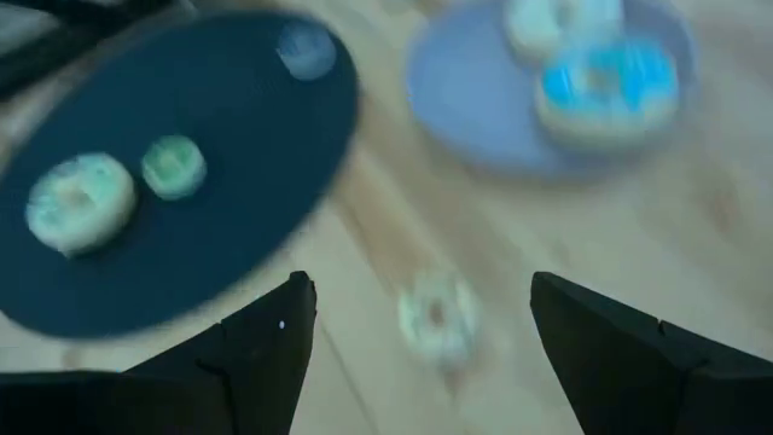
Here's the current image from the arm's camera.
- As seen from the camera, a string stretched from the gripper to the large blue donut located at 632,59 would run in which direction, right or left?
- Right.
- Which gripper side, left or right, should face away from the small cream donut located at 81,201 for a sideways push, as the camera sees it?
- Right.
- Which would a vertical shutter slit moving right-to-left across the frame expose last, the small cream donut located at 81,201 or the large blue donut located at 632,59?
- The small cream donut.
